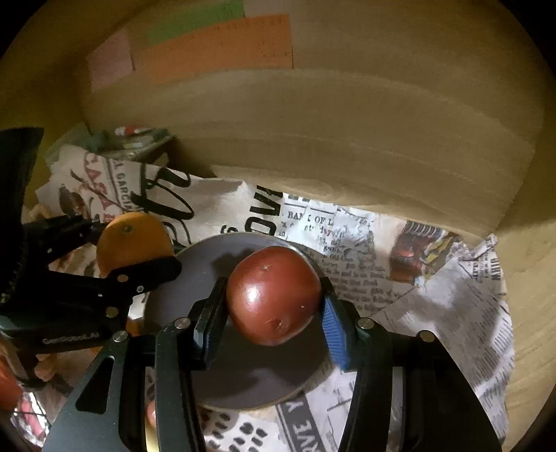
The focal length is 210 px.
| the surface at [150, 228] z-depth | 136 millimetres |
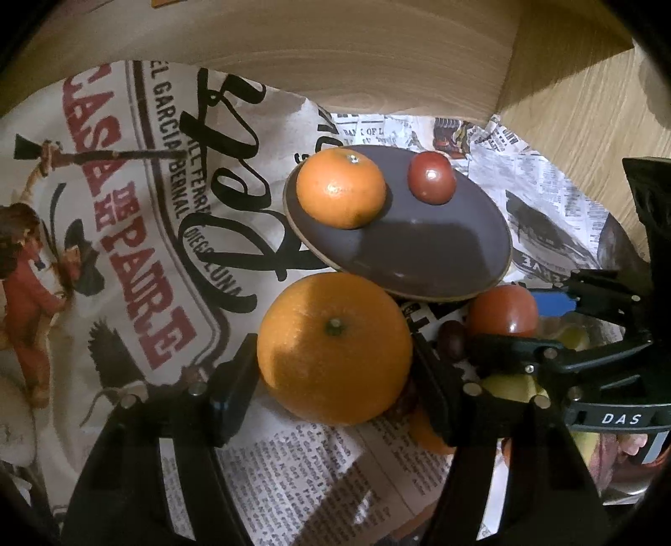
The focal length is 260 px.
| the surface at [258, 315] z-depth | 146 millimetres |
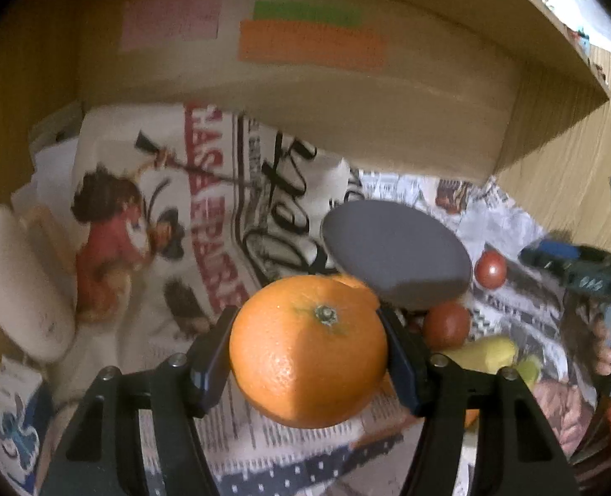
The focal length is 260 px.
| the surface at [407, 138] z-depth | 379 millimetres |
